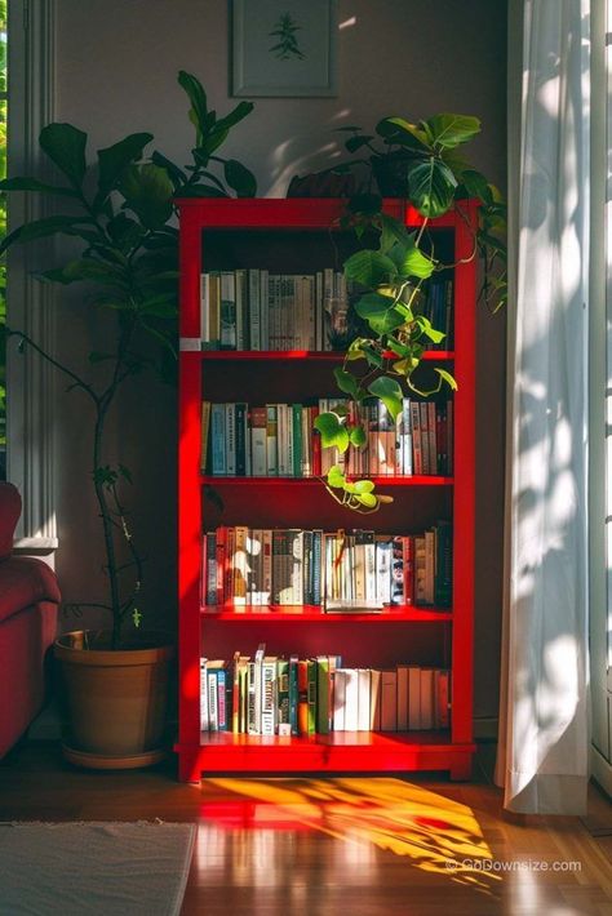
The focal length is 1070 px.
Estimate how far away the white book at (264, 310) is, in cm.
319.3
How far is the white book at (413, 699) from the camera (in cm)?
330.1
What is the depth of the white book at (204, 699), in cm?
326.4
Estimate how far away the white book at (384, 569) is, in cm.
327.5
